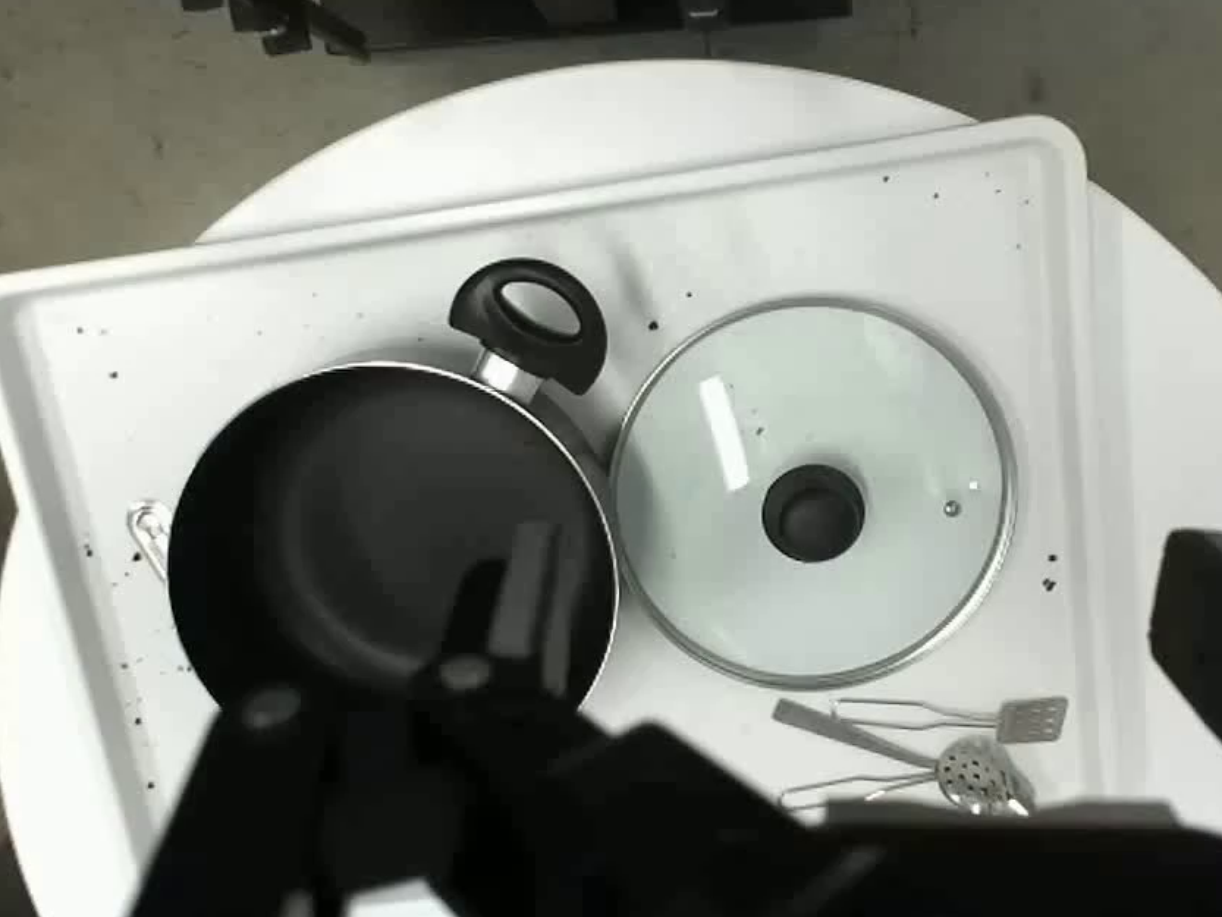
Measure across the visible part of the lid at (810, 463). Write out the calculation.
True size ≈ 24.3 cm
Opposite edges: (800, 305), (825, 684)
Size in pixels = √((825 − 800)² + (684 − 305)²) = 380 px
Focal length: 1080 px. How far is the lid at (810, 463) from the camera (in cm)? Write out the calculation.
Distance = focal length × true size / size in pixels = 1080 × 24.3 / 380 = 69.1 cm
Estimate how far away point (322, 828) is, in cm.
9.4
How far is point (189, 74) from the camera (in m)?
1.357
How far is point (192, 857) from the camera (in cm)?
8.8
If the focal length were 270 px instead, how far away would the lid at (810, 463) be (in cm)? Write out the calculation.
Distance = focal length × true size / size in pixels = 270 × 24.3 / 380 = 17.3 cm
